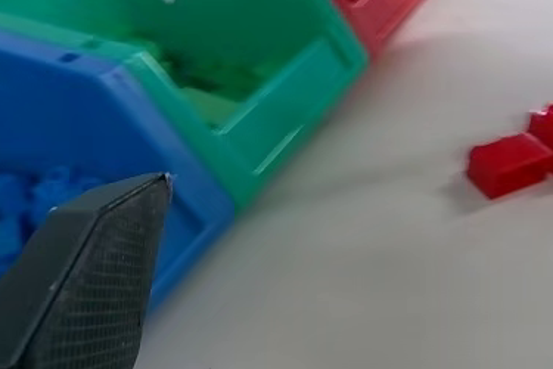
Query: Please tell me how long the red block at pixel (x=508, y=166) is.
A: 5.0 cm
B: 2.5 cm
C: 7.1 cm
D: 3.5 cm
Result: D
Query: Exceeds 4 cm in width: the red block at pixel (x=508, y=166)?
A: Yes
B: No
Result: B
